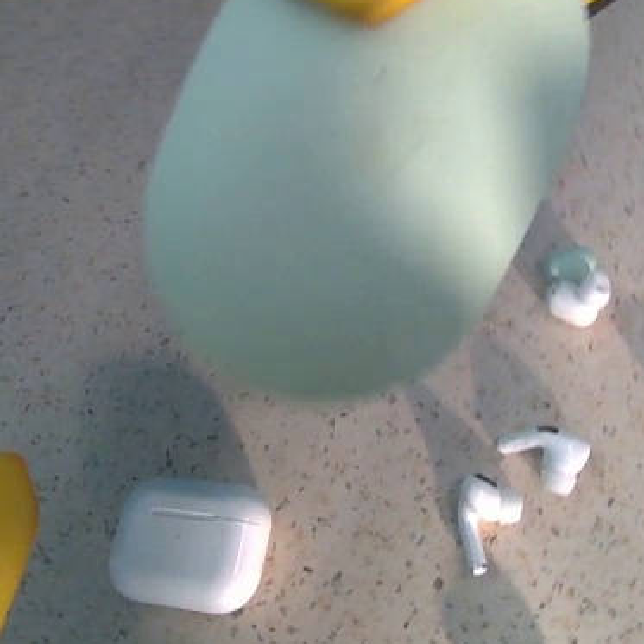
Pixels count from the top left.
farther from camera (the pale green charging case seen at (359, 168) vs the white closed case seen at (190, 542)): The white closed case
